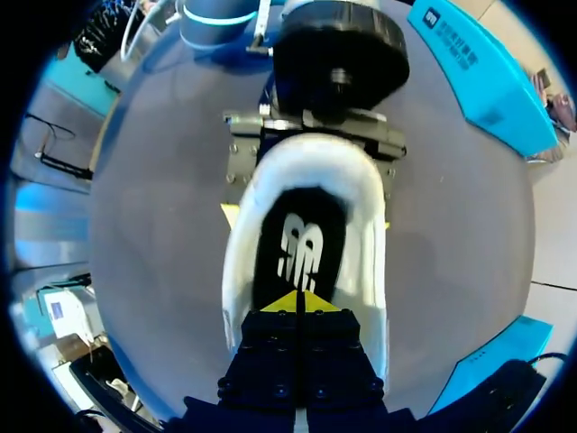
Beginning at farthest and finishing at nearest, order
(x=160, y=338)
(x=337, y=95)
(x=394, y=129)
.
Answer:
(x=160, y=338) > (x=394, y=129) > (x=337, y=95)

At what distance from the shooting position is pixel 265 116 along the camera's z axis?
114mm

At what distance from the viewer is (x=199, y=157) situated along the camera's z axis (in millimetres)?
177

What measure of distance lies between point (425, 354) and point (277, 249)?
0.25 meters

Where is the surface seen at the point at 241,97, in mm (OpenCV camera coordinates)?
(-71, -147, 182)

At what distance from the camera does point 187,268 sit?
0.561 feet

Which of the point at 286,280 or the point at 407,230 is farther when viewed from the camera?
the point at 407,230

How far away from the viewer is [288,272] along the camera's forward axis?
0.12 meters

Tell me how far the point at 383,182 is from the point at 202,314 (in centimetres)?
21.6

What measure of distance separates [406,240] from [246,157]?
0.17 m

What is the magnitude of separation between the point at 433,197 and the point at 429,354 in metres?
0.22

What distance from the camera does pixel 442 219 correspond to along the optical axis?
0.585ft

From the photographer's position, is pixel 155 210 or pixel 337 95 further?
pixel 155 210

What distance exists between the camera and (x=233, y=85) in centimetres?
18.3

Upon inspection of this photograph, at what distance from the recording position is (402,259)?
0.576ft

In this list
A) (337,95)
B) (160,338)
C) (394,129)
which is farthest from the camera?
(160,338)

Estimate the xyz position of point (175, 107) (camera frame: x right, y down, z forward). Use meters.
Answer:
(-0.171, -0.155, 0.180)

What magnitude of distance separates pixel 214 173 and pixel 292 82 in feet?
0.42

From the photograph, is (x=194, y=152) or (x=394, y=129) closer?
(x=394, y=129)

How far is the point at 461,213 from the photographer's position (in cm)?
17.9

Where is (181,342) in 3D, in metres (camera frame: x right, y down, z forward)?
(-0.149, 0.150, 0.166)

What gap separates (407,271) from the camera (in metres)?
0.17
